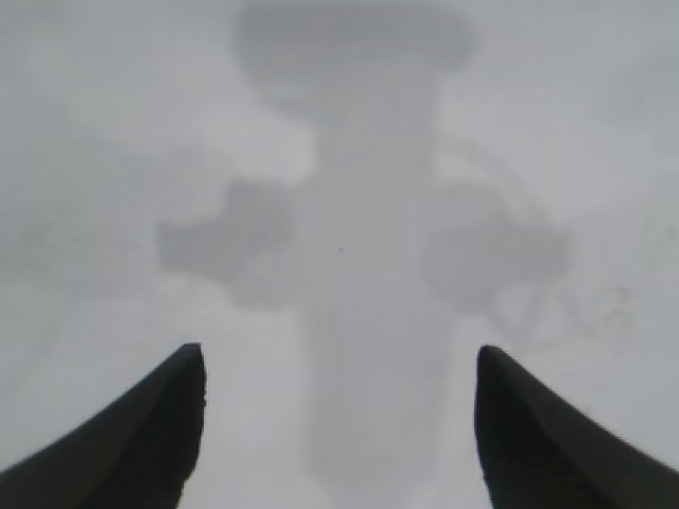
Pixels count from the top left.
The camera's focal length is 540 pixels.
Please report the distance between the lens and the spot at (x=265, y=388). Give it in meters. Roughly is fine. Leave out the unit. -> 0.24
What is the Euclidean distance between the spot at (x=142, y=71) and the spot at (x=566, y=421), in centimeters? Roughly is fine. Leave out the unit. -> 19
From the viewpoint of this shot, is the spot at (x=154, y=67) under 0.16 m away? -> no
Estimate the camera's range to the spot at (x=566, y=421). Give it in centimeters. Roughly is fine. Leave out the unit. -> 9
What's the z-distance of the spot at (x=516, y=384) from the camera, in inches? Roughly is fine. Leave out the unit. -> 4
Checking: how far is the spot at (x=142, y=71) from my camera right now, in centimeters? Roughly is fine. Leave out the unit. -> 21
